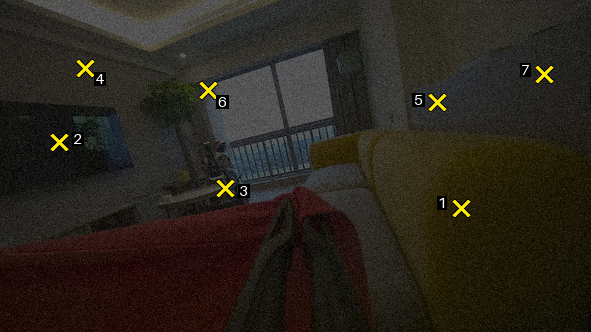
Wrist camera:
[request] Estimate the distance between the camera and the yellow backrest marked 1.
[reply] 1.4 feet
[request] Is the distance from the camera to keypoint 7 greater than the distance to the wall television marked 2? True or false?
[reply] false
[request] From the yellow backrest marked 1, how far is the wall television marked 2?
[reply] 9.7 feet
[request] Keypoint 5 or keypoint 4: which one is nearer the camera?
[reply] keypoint 5
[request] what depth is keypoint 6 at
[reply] 13.0 feet
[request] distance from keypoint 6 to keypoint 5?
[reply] 12.5 feet
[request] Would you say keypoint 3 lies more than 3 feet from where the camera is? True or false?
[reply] true
